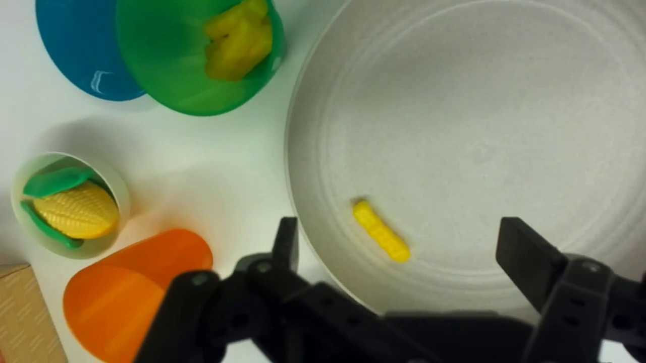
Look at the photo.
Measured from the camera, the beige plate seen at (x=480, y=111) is 9.3 inches away.
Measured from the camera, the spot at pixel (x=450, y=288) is 10.6 inches away.
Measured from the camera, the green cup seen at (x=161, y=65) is 7.8 inches away.
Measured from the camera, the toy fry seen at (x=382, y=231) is 10.1 inches away.
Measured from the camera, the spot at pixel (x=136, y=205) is 11.5 inches away.
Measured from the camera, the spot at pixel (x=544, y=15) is 8.4 inches away.
